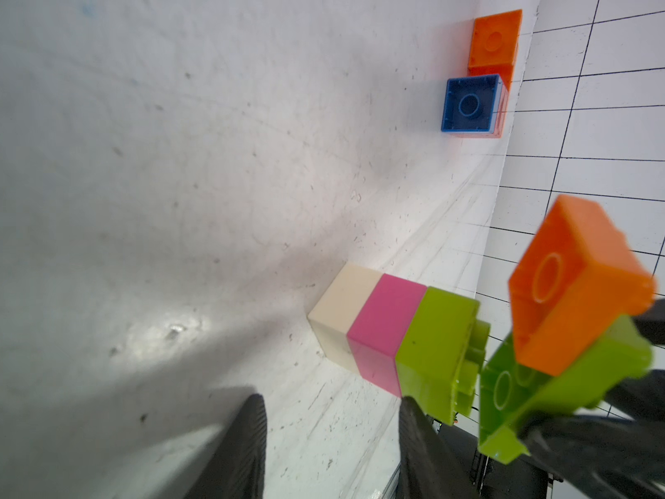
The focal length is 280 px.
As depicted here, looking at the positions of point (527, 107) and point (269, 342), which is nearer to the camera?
point (269, 342)

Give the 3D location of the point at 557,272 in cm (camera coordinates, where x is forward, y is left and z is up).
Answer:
(6.6, -5.4, -0.5)

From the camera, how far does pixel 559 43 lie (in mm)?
521

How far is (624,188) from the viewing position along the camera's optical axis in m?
0.48

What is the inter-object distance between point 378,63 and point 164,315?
11.3 cm

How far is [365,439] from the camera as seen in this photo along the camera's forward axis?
0.20 metres

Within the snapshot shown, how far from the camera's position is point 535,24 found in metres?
0.51

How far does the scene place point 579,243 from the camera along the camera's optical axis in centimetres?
6.0

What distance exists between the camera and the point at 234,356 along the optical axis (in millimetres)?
85

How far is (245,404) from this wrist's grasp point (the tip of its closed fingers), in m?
0.03

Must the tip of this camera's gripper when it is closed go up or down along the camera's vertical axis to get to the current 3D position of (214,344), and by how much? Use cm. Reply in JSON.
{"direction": "up", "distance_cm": 2.6}

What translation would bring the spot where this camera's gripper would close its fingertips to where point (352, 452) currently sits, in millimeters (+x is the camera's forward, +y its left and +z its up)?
(88, -12, -74)

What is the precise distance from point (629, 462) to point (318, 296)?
0.316ft

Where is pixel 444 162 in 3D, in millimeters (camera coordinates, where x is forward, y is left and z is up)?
(223, -90, 65)

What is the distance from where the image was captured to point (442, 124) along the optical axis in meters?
0.20

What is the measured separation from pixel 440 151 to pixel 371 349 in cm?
16.2

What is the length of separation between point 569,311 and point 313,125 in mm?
81

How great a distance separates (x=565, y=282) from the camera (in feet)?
0.20

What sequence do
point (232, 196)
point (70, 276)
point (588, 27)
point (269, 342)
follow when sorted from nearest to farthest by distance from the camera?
point (70, 276) < point (232, 196) < point (269, 342) < point (588, 27)

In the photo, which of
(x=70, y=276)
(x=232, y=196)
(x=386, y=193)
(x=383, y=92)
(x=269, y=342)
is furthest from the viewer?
(x=386, y=193)

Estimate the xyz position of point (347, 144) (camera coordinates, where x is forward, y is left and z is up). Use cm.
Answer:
(10.8, -0.6, 3.8)

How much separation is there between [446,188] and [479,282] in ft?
1.51

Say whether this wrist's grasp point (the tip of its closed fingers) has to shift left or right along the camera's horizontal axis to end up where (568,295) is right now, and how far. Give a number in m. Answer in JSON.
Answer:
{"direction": "right", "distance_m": 0.048}

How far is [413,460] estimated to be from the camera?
2.92 inches

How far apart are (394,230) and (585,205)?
9.7cm

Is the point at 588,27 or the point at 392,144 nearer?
the point at 392,144

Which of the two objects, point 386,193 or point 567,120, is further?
point 567,120
